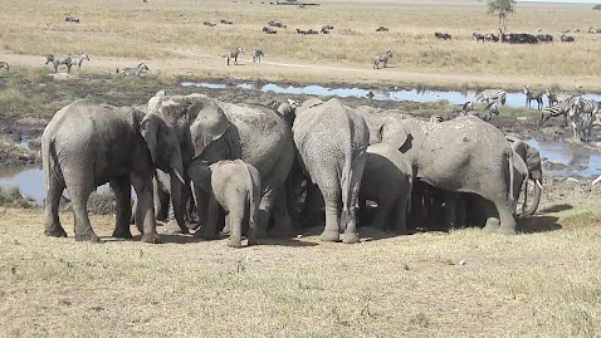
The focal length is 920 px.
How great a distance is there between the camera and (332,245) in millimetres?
13691

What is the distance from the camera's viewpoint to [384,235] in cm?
1450

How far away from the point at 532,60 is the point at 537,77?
4873 millimetres

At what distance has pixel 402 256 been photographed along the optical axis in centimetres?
1196

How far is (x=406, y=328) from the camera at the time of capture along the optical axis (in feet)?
27.4

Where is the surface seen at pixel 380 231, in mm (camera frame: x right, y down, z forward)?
(1272, 1004, 14668)

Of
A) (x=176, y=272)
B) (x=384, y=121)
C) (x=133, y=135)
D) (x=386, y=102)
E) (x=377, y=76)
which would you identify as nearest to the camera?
(x=176, y=272)

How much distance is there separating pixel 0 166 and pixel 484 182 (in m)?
12.5

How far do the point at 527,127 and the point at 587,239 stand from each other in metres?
20.0

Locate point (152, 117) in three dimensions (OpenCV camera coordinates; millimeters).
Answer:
(-2188, -764, 13508)

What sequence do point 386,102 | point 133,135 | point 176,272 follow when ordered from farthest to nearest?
point 386,102, point 133,135, point 176,272

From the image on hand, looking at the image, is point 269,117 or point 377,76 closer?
point 269,117

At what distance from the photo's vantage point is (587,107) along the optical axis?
30.8m

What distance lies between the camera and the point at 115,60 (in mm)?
51149

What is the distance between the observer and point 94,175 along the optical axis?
1287cm

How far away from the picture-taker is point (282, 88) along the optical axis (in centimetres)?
4291

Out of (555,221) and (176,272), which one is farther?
(555,221)

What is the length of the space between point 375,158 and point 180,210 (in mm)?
3222

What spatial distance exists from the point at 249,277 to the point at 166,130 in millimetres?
4300

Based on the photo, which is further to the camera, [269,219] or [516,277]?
[269,219]

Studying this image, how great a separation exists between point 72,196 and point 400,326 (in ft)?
19.8

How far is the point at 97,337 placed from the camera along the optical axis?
7602mm

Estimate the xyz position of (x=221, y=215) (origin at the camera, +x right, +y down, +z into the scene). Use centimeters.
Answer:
(-126, 75, 1463)
